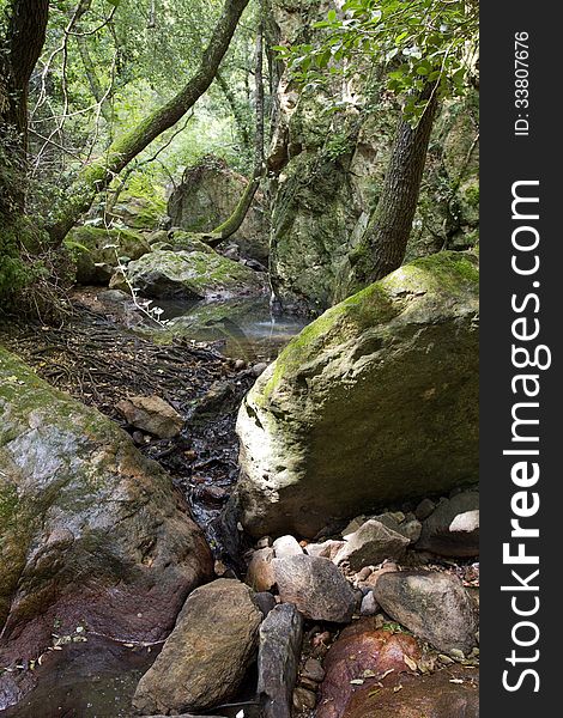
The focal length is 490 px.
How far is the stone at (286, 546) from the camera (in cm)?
311.1
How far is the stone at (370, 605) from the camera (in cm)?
258.2
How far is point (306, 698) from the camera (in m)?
2.20
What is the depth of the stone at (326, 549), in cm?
306.6
